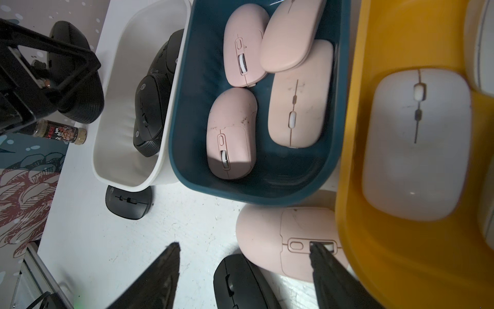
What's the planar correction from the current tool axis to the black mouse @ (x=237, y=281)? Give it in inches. left 0.3 in / down 3.8 in
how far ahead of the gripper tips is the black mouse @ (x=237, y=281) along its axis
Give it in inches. approx. 1.5 in
